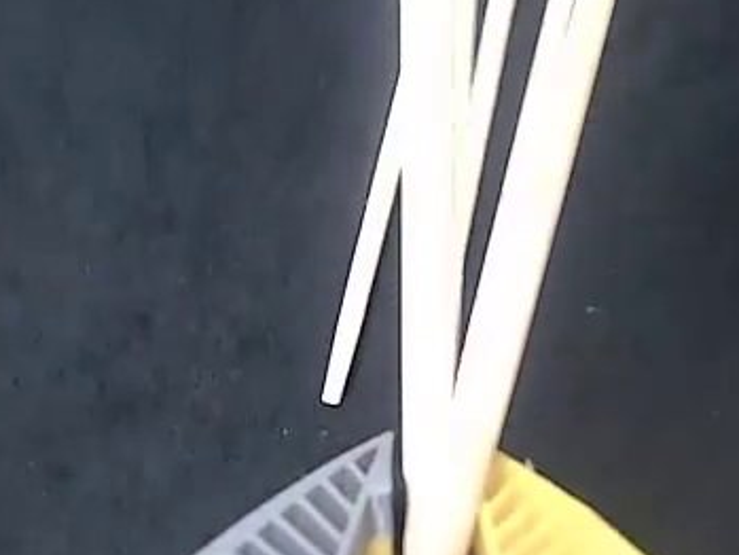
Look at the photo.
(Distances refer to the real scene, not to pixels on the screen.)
* **point-to-point distance the spot at pixel (547, 424)–the spot at pixel (172, 45):** 0.140 meters
* **estimated 3D distance, the spot at pixel (58, 520) to the spot at pixel (602, 503):** 0.151 meters
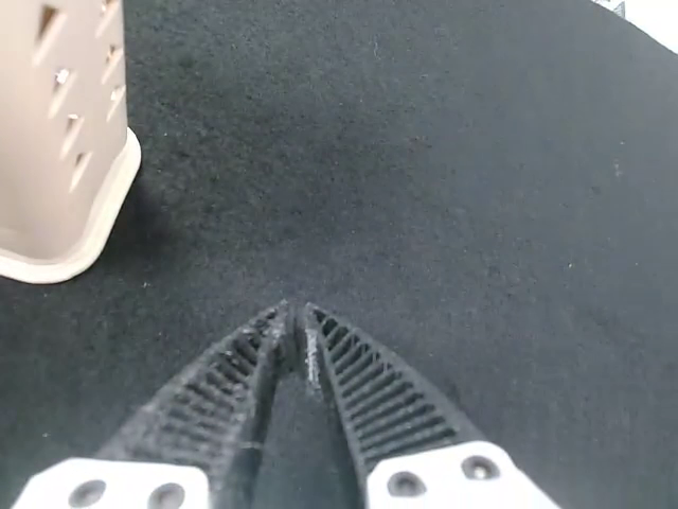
* **point-to-point distance the spot at pixel (575, 480)–the spot at pixel (543, 282):** 0.086 meters
* **estimated 3D distance, the spot at pixel (580, 453) to the spot at pixel (525, 30):** 0.255 meters
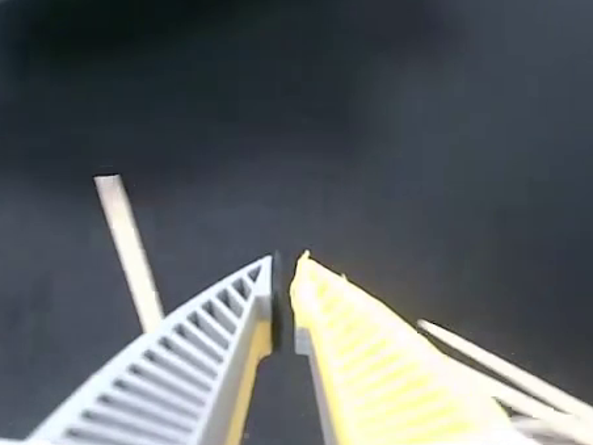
* **point-to-point distance the spot at pixel (116, 261)–the spot at pixel (260, 429):** 0.152 meters
* **estimated 3D distance, the spot at pixel (547, 365) to the spot at pixel (95, 25):** 0.427 meters
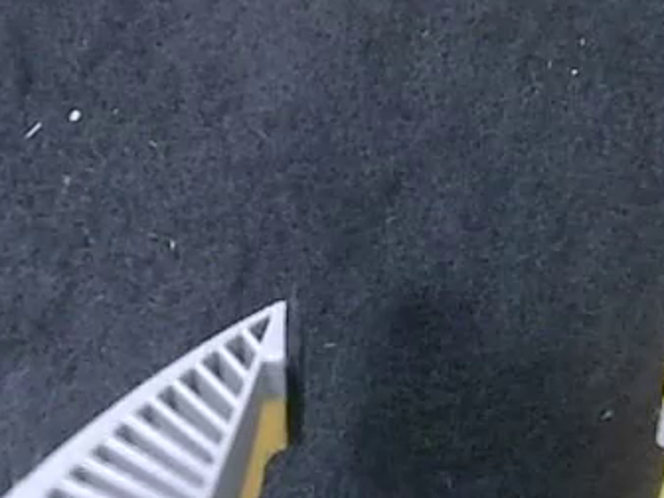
* **point-to-point distance the spot at pixel (186, 394)–the spot at pixel (89, 479):** 0.016 meters
* **estimated 3D distance, the spot at pixel (52, 437) to the spot at pixel (216, 91):** 0.069 meters
